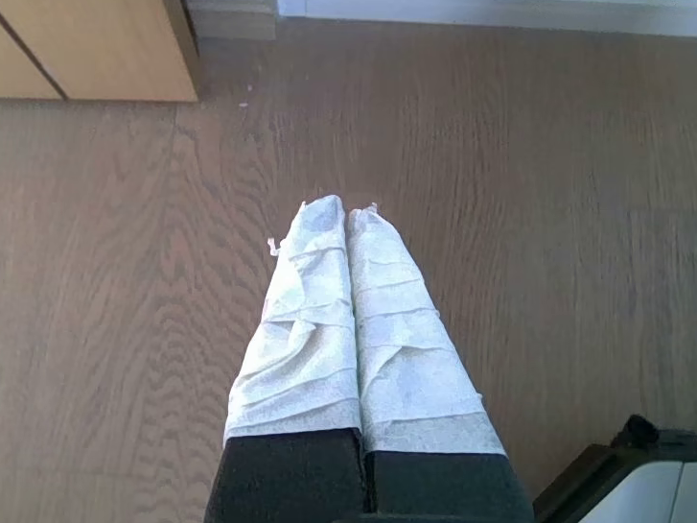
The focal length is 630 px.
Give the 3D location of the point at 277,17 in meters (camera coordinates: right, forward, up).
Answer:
(-0.086, 0.743, 0.296)

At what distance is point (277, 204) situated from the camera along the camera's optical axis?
0.713 metres

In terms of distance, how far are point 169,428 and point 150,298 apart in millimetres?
143

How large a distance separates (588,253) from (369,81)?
322 mm

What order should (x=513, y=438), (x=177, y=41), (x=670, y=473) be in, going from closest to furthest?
(x=670, y=473) < (x=177, y=41) < (x=513, y=438)

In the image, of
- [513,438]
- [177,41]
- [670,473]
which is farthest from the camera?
[513,438]

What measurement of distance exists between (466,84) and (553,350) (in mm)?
325

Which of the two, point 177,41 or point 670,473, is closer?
point 670,473

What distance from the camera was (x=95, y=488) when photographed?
2.091 ft

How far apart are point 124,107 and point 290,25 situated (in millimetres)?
227

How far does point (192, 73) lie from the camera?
2.169ft

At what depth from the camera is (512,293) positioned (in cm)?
72.0

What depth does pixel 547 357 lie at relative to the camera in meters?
0.710

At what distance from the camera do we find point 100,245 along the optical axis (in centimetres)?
68.5

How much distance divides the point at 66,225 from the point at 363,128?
365 mm

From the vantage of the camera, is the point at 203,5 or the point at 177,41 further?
the point at 203,5

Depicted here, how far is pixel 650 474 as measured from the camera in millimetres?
436

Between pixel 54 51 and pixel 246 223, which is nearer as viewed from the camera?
pixel 54 51

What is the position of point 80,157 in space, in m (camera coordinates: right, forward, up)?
(-0.316, 0.701, 0.122)

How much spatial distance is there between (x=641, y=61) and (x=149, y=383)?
694mm

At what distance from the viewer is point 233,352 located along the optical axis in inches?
26.60

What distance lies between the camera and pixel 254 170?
2.358ft

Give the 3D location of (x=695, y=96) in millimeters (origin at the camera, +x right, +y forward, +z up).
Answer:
(412, 786, 198)
